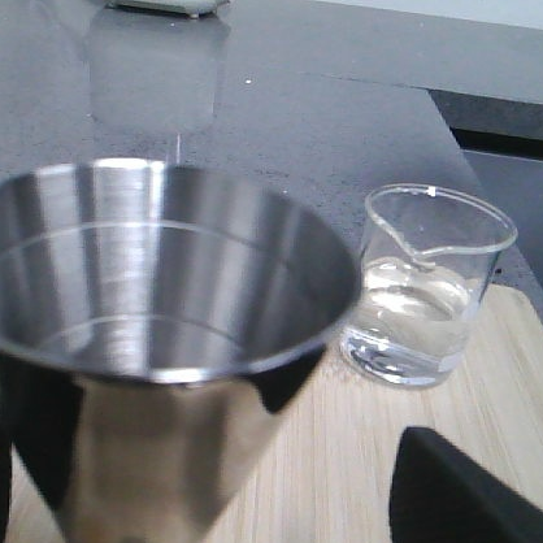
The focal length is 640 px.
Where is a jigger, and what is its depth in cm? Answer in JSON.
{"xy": [144, 309], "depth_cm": 9.9}
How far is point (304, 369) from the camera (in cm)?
6.3
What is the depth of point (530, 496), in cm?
19.7
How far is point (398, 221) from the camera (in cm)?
23.3
